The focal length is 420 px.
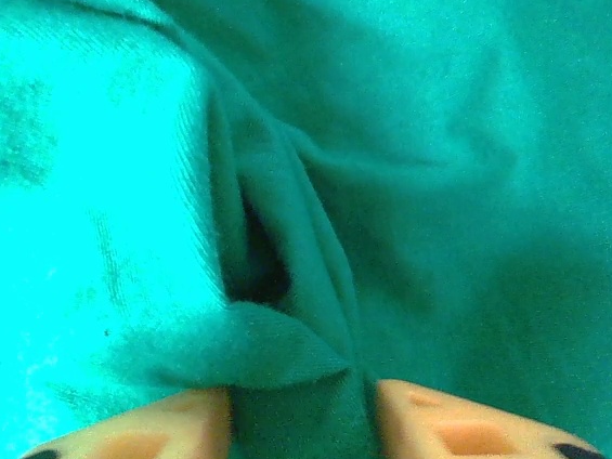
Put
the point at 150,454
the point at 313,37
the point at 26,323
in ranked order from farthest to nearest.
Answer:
the point at 313,37
the point at 26,323
the point at 150,454

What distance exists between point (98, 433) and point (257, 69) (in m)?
0.098

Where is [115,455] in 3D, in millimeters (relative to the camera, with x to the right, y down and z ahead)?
(-31, 37, 67)

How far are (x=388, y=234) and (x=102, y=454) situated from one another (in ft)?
0.255

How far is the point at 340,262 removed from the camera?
10.0cm

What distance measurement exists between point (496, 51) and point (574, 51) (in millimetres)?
17

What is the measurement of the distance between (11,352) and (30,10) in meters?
0.073

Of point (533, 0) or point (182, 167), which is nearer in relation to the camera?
point (182, 167)

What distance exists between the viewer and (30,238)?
9.0 cm

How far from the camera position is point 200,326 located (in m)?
0.072

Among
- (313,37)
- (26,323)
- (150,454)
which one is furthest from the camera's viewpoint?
(313,37)

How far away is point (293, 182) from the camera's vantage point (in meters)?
0.093

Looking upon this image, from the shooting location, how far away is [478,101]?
10.9 centimetres

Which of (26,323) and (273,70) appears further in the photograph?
(273,70)

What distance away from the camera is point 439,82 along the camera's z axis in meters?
0.111

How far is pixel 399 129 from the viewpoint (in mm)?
113

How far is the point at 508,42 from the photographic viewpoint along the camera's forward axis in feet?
0.342

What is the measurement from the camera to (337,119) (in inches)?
4.62

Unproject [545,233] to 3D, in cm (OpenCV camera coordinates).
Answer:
(5.9, 0.1, 10.5)

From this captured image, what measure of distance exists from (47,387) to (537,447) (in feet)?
0.311

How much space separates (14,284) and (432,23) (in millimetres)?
119

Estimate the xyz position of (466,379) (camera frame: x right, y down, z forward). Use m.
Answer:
(0.041, 0.039, 0.109)

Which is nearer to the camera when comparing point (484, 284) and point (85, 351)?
point (85, 351)
